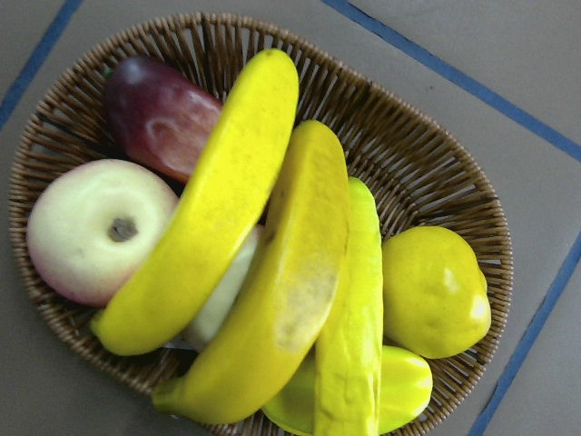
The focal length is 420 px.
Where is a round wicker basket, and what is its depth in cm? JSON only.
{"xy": [424, 181], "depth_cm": 28.2}
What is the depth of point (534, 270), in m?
0.31
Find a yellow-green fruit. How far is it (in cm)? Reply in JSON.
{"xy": [437, 306], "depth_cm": 22.2}
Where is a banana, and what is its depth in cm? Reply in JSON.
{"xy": [229, 188], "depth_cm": 18.9}
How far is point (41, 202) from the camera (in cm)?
21.4
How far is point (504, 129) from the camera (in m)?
0.31
